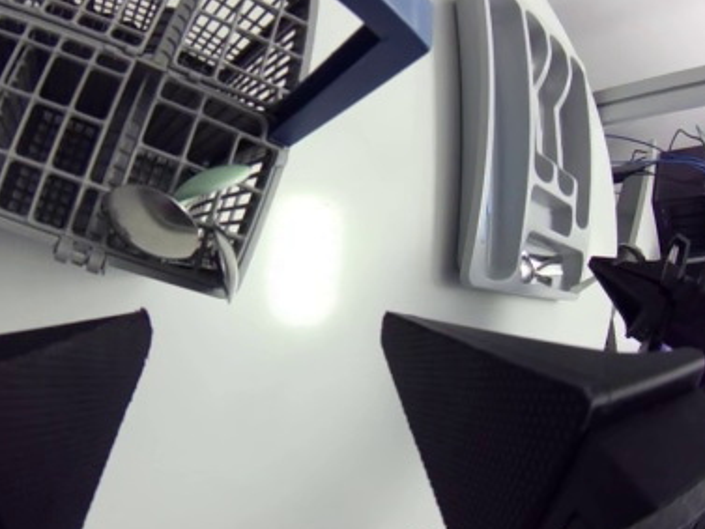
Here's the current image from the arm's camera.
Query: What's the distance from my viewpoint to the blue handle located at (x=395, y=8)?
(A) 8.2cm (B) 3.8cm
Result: (A)
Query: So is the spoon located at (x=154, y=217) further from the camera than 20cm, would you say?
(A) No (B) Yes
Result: (A)
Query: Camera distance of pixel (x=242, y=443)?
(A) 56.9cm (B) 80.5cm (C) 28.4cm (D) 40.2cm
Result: (C)
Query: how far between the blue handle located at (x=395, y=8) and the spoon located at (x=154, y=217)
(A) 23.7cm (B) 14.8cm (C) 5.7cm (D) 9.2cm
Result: (D)
